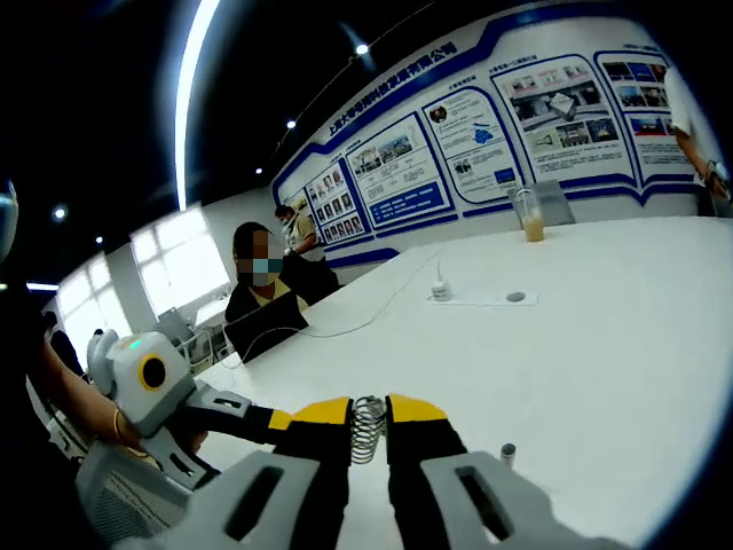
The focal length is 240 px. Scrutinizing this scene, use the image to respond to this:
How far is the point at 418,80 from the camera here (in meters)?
1.673

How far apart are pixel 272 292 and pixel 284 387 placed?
459 mm

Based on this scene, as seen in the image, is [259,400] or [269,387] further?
[269,387]

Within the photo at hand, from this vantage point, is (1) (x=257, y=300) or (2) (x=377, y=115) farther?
(2) (x=377, y=115)

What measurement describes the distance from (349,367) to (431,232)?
2341 millimetres

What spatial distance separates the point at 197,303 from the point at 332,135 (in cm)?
375.2

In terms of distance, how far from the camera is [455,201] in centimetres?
214.5

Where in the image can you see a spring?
(367, 425)

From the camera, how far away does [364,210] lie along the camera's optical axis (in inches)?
119.32

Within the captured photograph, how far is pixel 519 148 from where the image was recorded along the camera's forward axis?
1.464 m

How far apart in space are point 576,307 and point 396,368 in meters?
0.321

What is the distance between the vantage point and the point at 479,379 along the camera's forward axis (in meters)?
0.266

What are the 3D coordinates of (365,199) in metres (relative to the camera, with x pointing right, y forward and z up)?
(-0.064, 2.932, 1.056)

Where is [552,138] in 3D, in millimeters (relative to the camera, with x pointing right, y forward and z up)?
(1416, 1212, 1132)

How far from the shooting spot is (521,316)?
1.135ft

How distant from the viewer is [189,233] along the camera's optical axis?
3594mm

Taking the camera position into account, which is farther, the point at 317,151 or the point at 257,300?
the point at 317,151

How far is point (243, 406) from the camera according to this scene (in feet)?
0.527
